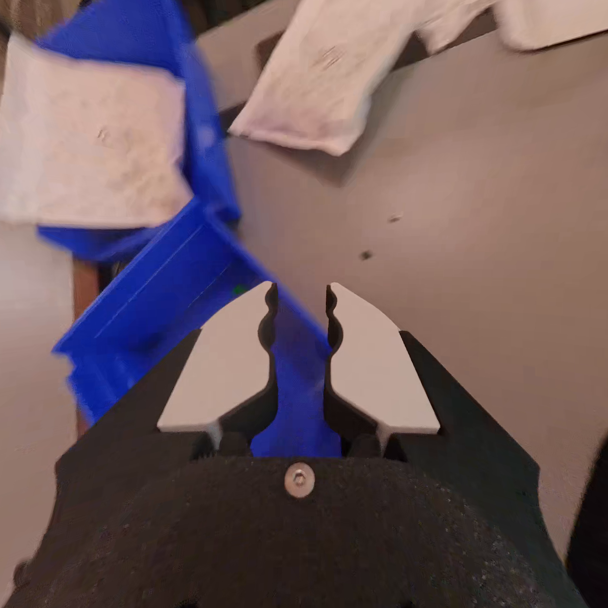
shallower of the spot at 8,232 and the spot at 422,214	spot at 422,214
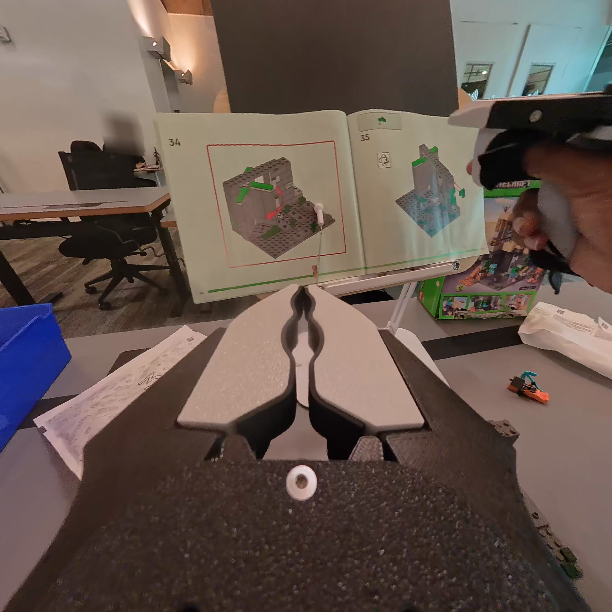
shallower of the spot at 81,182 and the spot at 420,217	spot at 420,217
